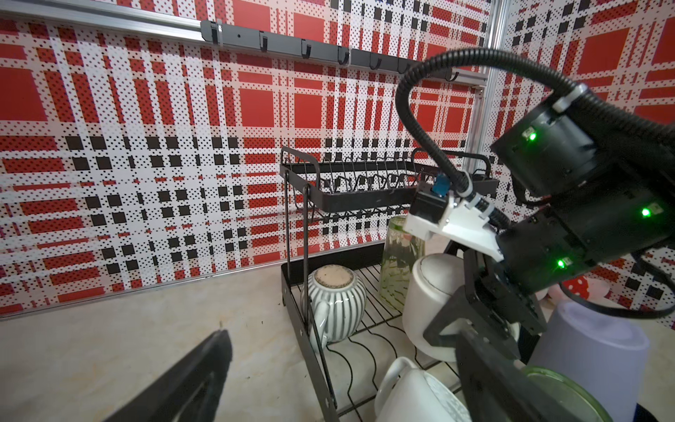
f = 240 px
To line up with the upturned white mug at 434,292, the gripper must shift right.
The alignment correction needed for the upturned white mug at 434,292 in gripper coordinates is 97 millimetres right and 96 millimetres down.
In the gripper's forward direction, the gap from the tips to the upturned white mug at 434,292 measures 121 millimetres.
